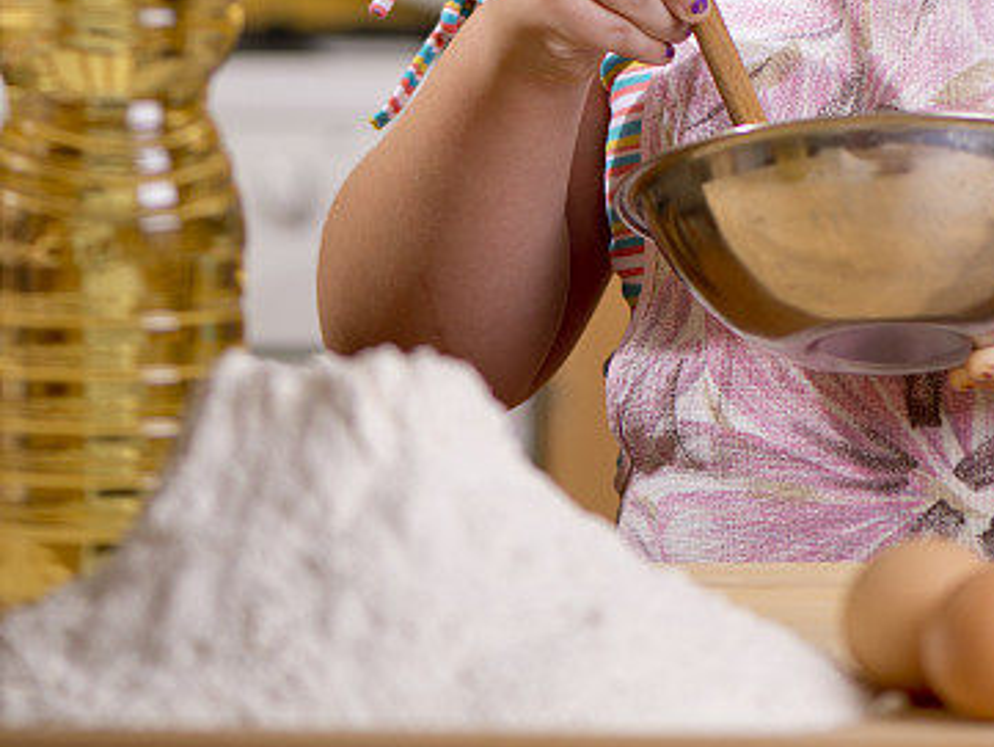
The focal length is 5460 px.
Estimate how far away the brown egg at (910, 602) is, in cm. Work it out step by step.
Edges: (944, 540), (873, 691)
True size ≈ 5.1 cm
Apparent size = √((944 - 873)² + (691 - 540)²) = 167 px
Distance = focal length × true size / apparent size = 5460 × 5.1 / 167 = 166.7 cm
